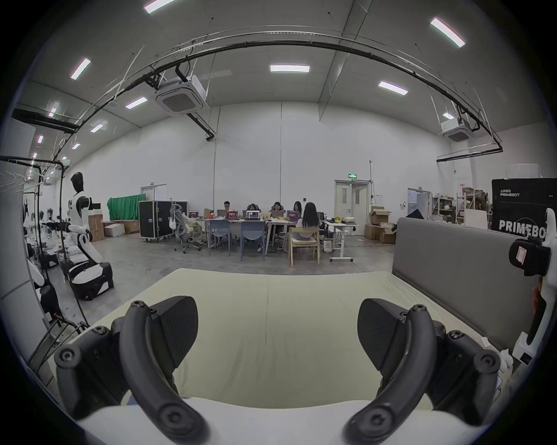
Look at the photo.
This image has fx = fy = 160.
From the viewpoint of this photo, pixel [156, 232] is 4.24 m away.
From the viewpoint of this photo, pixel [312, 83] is 4.43 m away.
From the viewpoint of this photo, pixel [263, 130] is 5.87 m away.
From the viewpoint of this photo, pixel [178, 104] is 2.53 m away.
